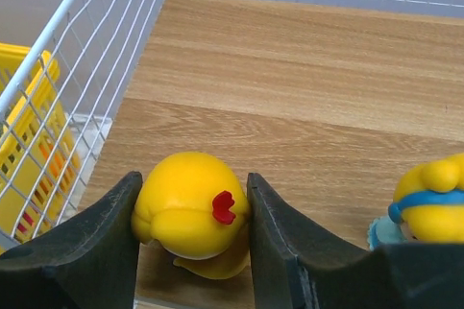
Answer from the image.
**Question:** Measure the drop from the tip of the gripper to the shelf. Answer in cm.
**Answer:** 1.9

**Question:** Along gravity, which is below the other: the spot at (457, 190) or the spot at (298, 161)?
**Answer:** spot at (298, 161)

